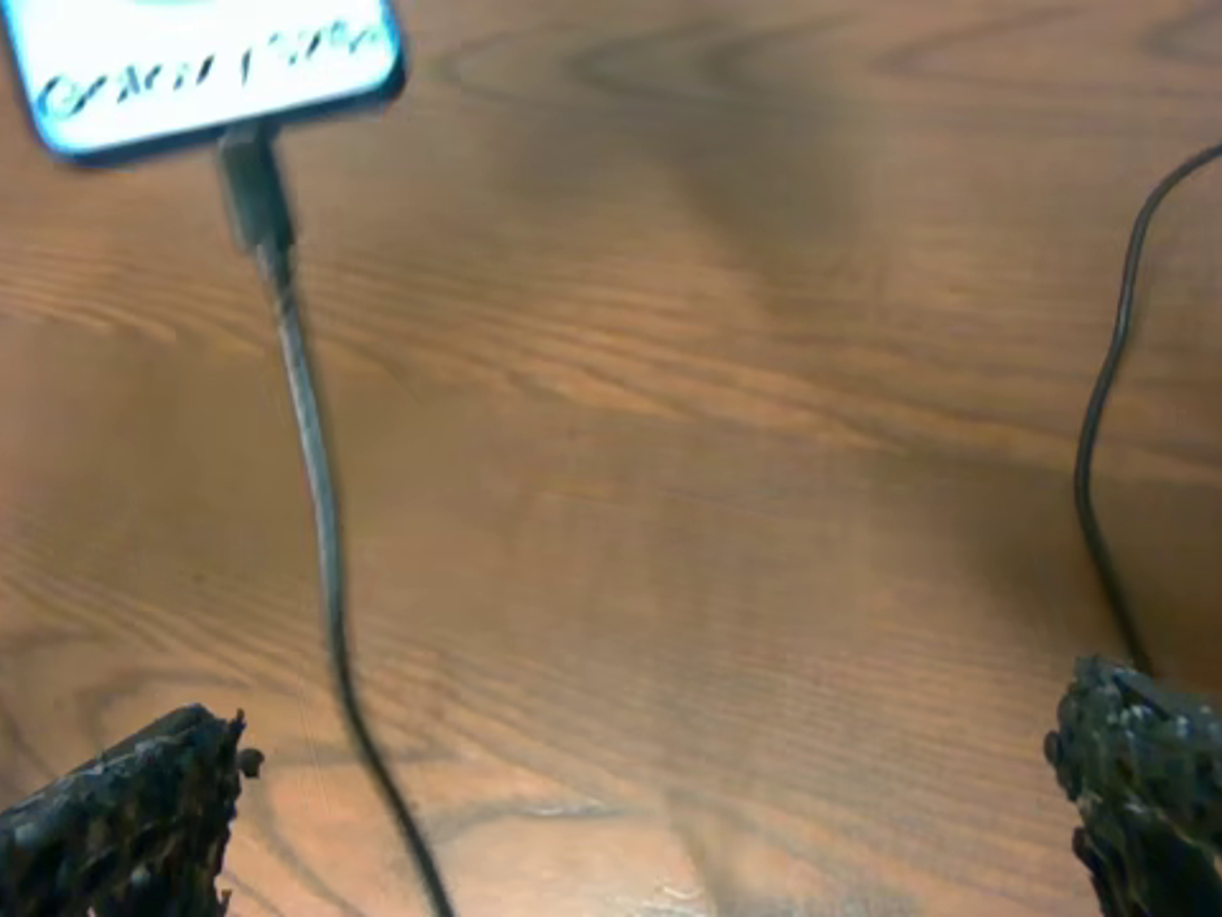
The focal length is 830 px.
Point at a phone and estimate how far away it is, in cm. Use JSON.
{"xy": [146, 72], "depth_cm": 16.4}
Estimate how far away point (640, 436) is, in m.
0.412
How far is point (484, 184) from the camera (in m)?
0.525
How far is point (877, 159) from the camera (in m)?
0.449
